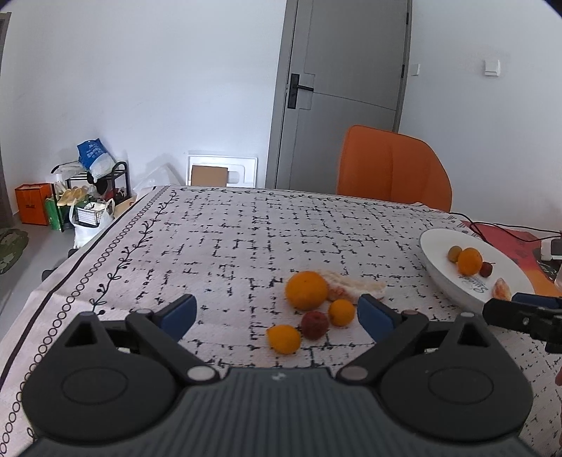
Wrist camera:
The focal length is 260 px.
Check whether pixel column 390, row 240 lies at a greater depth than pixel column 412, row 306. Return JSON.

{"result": true}

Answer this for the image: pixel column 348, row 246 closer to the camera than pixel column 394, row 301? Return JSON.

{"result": false}

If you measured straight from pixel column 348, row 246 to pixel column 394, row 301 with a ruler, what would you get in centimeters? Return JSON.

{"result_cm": 10.9}

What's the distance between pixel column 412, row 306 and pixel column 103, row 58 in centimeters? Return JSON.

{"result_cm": 212.2}

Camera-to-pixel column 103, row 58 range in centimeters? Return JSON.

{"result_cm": 119.2}

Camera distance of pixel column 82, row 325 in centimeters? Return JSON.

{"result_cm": 7.1}

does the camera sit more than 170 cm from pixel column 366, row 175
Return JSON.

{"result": false}

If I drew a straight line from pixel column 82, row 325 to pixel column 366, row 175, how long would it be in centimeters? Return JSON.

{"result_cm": 79.3}

